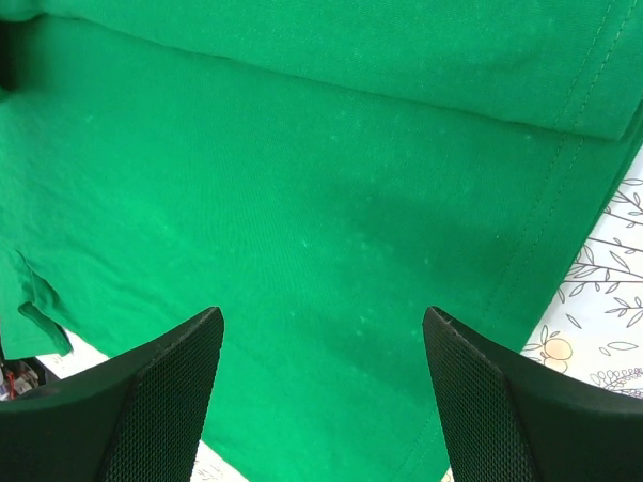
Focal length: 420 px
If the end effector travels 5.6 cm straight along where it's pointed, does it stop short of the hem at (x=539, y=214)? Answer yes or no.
No.
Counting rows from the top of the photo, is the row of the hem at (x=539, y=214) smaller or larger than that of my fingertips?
Smaller.
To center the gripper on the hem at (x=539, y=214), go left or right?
Right.
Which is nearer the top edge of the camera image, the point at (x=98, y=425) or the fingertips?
The fingertips.
